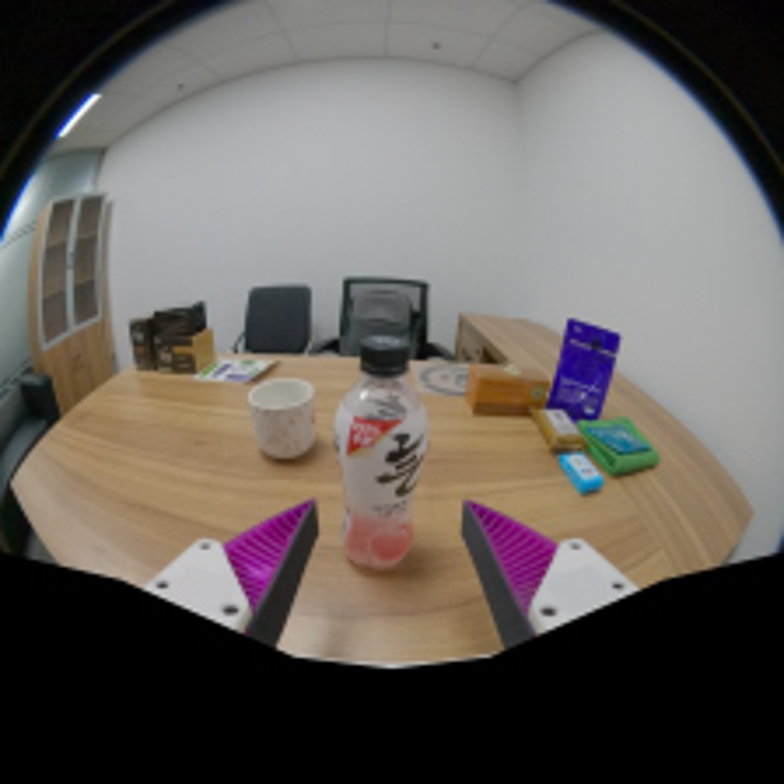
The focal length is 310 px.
Tell me if the bottle at pixel x=379, y=421 would slide into a 120 mm opening without touching the sides.
Answer:
yep
How far away does the bottle at pixel x=379, y=421 sit from the point where this was shot?
Answer:
184 mm
